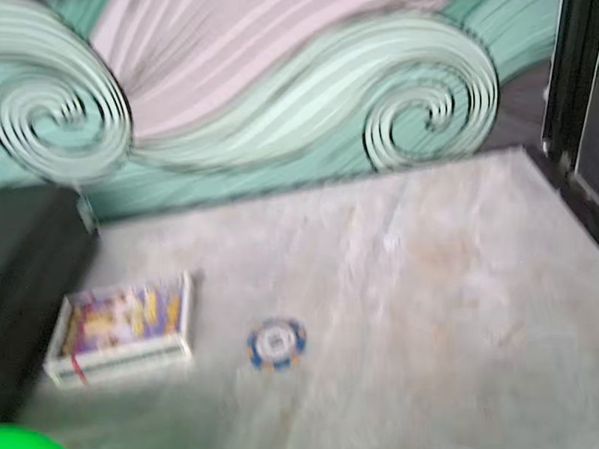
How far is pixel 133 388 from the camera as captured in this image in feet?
1.18

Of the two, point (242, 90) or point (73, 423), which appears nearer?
point (73, 423)

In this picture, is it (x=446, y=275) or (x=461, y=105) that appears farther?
(x=461, y=105)

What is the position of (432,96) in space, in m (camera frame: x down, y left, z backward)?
(-0.119, -0.135, -0.487)

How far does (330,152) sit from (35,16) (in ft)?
0.87

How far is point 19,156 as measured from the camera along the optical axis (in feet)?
1.64

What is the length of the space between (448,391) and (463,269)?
0.11 meters

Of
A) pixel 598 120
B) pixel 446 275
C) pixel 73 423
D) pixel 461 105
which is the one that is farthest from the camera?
pixel 461 105

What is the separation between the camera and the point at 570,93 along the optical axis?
46.7 centimetres

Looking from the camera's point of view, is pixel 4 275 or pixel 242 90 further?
pixel 242 90

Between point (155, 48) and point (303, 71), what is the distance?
0.413 feet

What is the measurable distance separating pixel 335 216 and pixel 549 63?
0.26m

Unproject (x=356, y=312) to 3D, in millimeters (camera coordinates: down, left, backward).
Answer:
(62, -47, -382)

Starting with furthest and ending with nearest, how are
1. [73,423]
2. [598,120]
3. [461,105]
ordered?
[461,105]
[598,120]
[73,423]

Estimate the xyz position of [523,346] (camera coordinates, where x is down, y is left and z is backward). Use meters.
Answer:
(0.080, -0.158, -0.336)

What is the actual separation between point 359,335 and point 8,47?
35.6cm

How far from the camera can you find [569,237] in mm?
405

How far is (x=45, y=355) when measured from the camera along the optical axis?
0.40 metres

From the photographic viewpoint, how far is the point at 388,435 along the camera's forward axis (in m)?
0.30

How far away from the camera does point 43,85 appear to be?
465 millimetres

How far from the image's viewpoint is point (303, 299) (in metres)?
0.40

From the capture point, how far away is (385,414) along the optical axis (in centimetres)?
31.6

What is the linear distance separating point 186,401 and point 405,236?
216 mm
